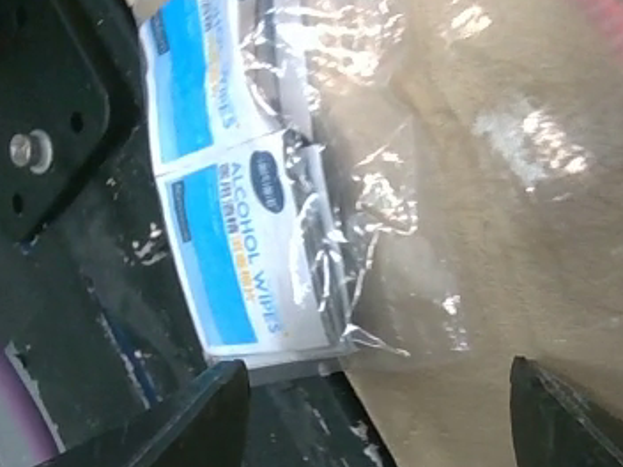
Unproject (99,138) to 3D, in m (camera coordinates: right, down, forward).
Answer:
(-0.060, -0.027, 0.210)

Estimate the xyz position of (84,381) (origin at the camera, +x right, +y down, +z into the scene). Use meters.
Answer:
(-0.073, 0.048, 0.228)

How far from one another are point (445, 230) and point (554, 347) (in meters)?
0.035

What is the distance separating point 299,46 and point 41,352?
14.1 centimetres

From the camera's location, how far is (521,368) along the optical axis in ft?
0.426

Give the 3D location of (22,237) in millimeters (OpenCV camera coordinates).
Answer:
(-94, 2, 237)

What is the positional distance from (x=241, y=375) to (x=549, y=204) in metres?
0.072

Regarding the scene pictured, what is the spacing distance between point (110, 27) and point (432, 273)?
12.5 cm

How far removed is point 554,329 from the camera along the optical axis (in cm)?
14.2

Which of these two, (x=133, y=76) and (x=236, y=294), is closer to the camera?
(x=236, y=294)

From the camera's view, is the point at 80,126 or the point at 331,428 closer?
the point at 331,428

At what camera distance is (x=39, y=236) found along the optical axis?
23.8 cm

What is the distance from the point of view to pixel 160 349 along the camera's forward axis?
211mm

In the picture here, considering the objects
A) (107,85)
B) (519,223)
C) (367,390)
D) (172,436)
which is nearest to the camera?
(172,436)

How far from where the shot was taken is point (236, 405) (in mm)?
138

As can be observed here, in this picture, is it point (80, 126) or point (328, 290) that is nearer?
point (328, 290)

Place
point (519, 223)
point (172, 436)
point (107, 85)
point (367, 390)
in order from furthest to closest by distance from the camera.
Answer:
1. point (107, 85)
2. point (367, 390)
3. point (519, 223)
4. point (172, 436)

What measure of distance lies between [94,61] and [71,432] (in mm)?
119

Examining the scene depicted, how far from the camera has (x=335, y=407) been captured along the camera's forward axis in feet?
0.572

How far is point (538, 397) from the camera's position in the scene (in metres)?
0.116

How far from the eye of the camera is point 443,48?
154mm

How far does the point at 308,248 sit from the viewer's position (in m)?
0.158

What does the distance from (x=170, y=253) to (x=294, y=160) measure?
6.3 cm
